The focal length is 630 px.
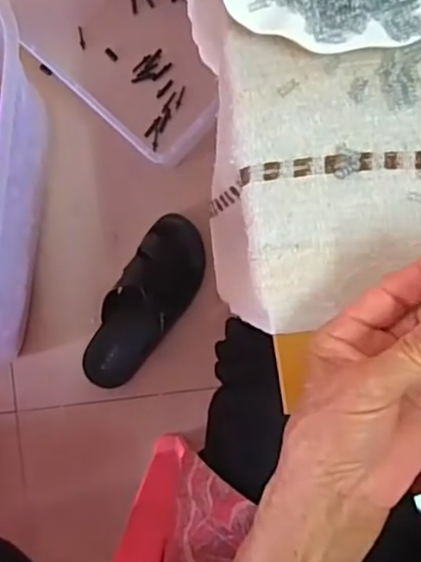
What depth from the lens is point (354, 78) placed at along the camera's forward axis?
0.398 m

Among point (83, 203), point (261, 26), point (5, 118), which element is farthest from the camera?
point (83, 203)

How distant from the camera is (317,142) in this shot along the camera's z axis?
1.295 ft

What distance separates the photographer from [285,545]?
32.7 cm

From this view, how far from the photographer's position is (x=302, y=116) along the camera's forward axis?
39.7 centimetres

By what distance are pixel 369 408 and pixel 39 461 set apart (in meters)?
0.679

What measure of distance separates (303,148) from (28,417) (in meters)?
0.641

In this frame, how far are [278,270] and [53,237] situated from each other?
57.2cm

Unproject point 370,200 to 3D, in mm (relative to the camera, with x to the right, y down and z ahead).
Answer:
(93, -47, 391)

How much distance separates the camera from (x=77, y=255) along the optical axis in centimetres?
90.2

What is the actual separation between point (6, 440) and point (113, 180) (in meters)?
0.411

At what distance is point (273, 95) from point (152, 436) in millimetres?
589

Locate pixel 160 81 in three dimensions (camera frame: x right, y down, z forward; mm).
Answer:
(-76, -284, 911)

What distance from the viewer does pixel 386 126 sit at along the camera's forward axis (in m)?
0.394

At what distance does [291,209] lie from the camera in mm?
391

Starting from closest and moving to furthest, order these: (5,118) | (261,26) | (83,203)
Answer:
1. (261,26)
2. (5,118)
3. (83,203)

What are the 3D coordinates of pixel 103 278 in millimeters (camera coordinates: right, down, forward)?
(-159, -3, 915)

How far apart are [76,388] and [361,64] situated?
625 millimetres

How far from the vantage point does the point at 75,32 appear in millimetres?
923

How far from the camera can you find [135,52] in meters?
0.919

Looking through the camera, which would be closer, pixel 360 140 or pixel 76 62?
pixel 360 140

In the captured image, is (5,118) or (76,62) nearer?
(5,118)
